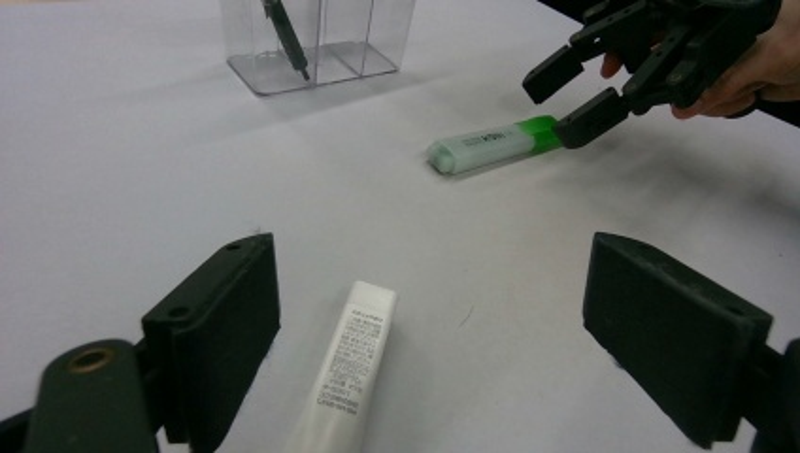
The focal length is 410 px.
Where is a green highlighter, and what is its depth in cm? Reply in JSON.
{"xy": [459, 153], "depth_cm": 25.4}
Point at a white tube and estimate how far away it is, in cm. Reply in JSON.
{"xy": [329, 429], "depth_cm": 12.5}
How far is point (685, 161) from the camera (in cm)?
33.9
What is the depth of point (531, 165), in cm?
28.8
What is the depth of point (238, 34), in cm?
26.5
